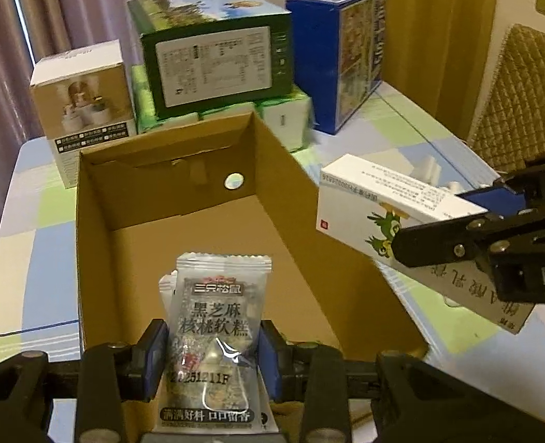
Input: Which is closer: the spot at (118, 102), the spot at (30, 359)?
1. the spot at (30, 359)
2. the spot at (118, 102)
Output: 1
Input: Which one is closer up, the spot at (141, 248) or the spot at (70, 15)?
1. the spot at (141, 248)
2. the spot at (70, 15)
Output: 1
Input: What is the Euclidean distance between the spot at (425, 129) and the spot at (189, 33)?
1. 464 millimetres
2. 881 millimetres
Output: 1
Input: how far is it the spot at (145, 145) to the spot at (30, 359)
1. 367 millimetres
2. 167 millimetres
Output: 1
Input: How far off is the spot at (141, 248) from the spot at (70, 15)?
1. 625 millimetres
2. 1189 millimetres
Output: 2
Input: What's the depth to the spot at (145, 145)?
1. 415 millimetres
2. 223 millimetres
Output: 1
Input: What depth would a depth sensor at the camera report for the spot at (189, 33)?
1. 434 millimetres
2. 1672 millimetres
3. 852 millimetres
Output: 1
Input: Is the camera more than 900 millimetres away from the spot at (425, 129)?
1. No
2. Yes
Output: 1
